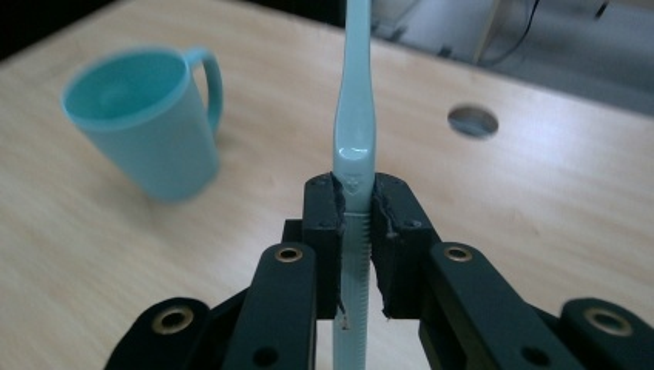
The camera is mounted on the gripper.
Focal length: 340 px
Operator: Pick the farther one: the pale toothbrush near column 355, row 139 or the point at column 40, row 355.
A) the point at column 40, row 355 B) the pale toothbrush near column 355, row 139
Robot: A
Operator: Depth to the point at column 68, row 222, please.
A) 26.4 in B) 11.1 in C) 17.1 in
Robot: B
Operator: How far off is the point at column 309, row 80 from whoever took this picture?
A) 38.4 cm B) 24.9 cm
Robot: A
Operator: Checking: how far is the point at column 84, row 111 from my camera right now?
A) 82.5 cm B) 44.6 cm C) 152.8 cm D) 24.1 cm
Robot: D
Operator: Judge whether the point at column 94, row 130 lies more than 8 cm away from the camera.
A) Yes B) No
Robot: A
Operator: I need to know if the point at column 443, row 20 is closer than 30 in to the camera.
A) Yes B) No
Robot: B
